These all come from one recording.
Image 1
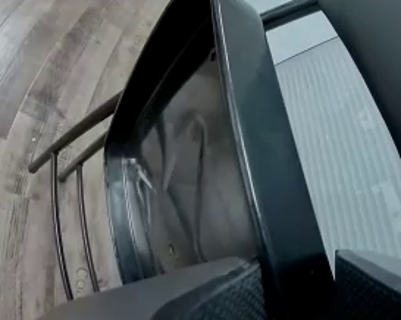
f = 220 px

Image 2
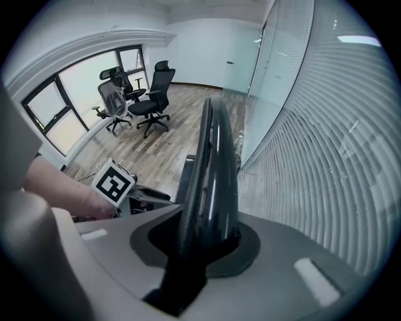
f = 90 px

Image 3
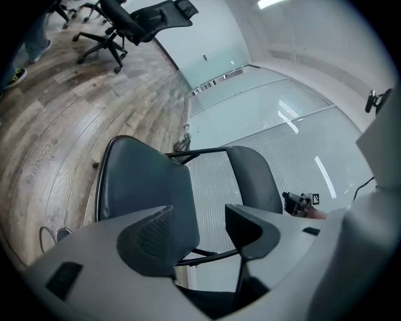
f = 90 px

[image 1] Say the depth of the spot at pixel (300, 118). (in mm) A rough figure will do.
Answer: 685
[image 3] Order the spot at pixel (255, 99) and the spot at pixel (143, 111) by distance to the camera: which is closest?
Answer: spot at pixel (143, 111)
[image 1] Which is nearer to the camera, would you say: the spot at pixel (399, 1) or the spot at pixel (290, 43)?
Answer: spot at pixel (399, 1)
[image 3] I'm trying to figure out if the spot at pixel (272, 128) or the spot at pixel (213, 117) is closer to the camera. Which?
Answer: spot at pixel (272, 128)
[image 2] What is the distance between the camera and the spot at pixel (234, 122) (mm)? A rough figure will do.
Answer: 1818
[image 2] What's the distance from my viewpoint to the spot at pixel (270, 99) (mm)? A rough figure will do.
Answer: 689
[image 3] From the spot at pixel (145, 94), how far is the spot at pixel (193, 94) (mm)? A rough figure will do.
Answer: 3128
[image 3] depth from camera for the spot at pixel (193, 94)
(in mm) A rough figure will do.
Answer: 3367
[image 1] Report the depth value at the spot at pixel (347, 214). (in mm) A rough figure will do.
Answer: 480
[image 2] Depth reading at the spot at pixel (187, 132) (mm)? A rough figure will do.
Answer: 1617
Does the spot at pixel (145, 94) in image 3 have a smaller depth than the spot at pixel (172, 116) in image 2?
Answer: yes
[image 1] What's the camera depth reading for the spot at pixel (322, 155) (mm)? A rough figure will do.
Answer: 587
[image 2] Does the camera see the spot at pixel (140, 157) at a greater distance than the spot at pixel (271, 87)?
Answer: yes
